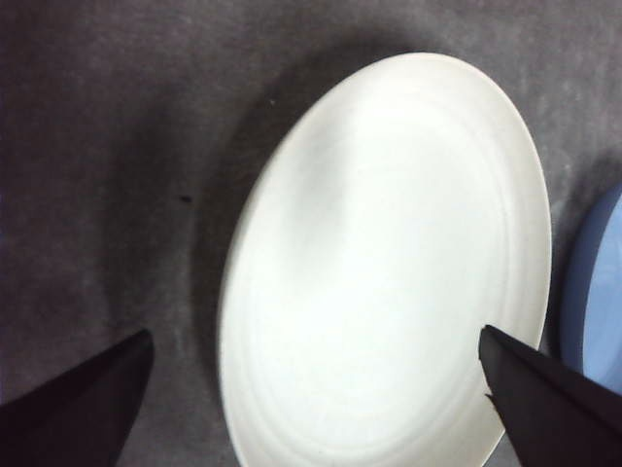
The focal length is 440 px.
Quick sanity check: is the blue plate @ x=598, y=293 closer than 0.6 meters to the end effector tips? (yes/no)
Yes.
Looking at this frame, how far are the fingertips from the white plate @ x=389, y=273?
8.9 centimeters.
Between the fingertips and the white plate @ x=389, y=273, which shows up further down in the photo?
The fingertips.
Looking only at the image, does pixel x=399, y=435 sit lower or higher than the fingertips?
Lower.
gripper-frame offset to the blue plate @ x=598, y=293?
Right by 21.8 centimeters, down by 9.4 centimeters, forward by 20.4 centimeters.
